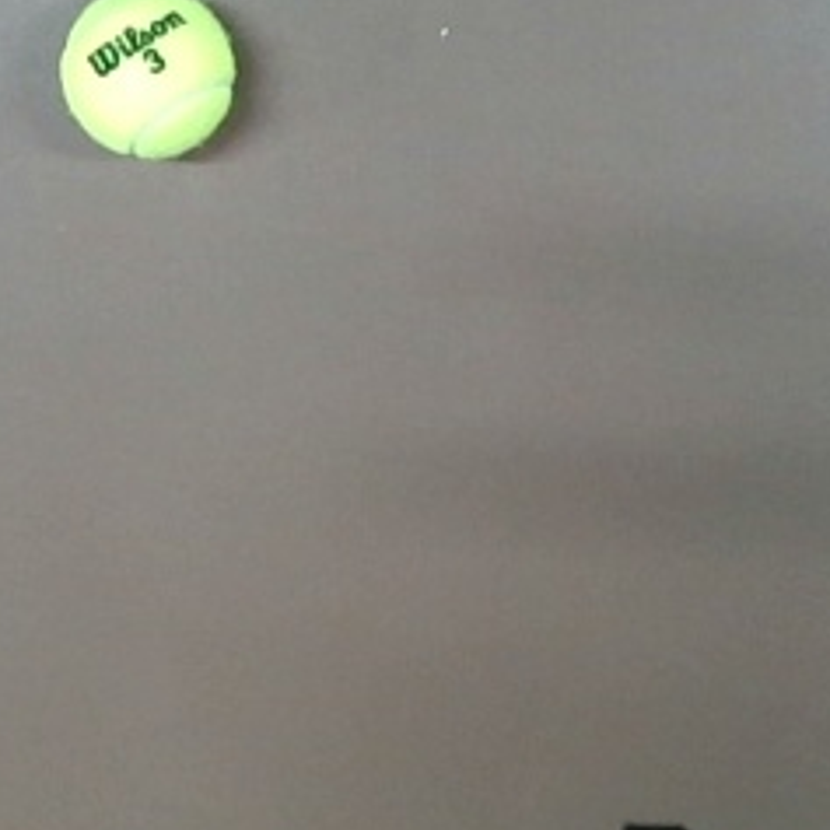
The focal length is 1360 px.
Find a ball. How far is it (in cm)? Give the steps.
Pixel: (148, 71)
Opposite edges: (61, 71), (239, 71)
Apparent size = 239 − 61 = 178 px
Actual size ≈ 7.0 cm
Distance = focal length × actual size / apparent size = 1360 × 7.0 / 178 = 53.5 cm
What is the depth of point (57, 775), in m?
0.649
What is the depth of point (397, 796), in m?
0.649
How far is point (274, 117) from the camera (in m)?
0.583
